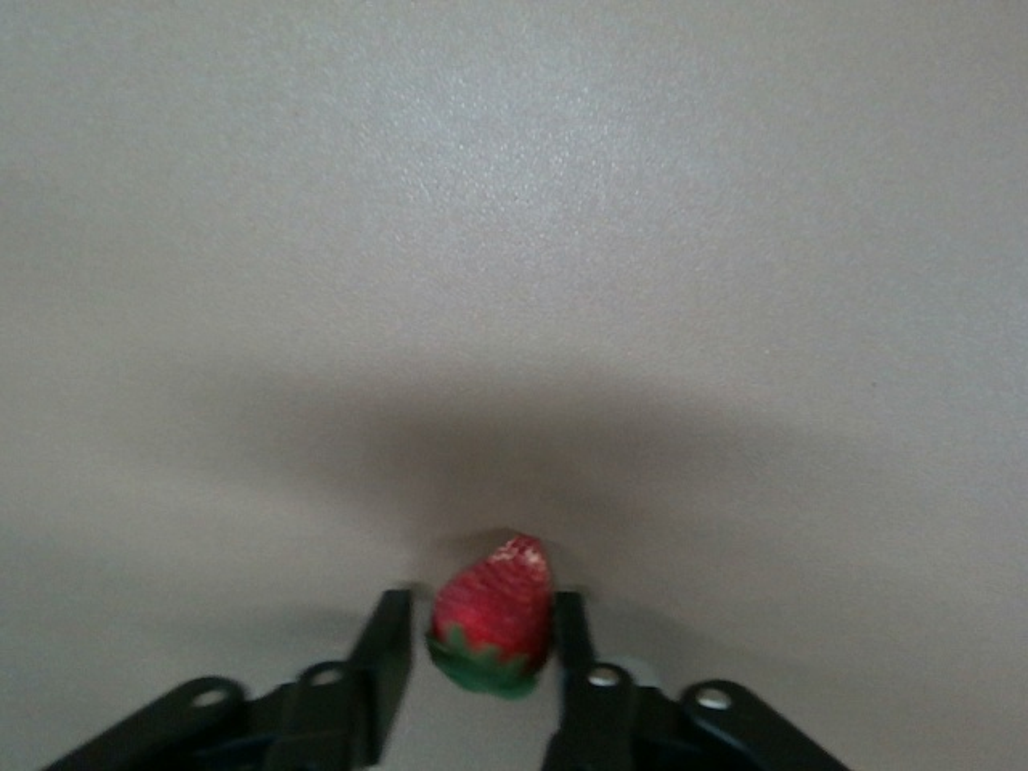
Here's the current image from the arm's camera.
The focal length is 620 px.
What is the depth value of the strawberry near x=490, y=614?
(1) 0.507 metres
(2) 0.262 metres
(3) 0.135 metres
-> 3
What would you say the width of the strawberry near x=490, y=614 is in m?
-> 0.027 metres
